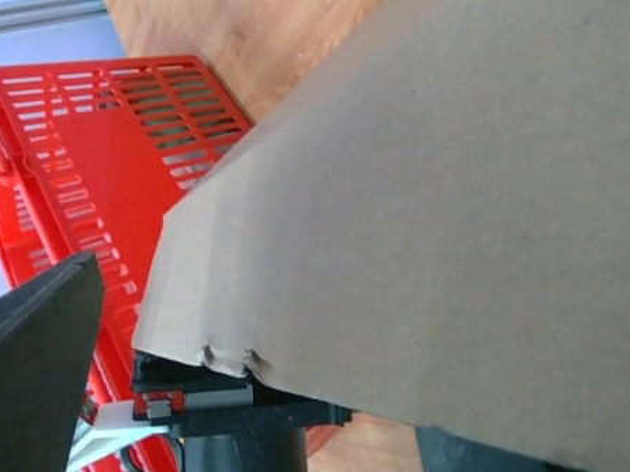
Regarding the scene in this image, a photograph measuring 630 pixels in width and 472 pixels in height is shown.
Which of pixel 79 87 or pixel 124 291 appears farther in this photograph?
pixel 79 87

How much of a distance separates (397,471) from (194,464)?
367mm

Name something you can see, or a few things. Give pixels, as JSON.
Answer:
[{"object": "box wall", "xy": [557, 146]}]

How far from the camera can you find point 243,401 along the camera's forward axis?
0.249 metres

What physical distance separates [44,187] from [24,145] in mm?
49

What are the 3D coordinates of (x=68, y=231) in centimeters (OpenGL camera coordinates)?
(-18.3, 0.3, -43.1)

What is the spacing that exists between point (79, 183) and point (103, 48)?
0.472 m

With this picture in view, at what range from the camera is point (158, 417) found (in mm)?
239

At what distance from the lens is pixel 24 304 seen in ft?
0.342

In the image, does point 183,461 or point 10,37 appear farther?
point 10,37

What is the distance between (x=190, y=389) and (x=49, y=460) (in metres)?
0.138

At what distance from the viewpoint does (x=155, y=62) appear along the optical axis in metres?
0.591

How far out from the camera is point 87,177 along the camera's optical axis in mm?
468

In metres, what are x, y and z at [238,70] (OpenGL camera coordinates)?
(-0.076, 0.163, -0.582)

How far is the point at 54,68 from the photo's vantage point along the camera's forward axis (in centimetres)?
53.1

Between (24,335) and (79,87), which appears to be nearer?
(24,335)

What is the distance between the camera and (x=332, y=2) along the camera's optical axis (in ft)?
1.450

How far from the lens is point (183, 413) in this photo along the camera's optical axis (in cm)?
24.3
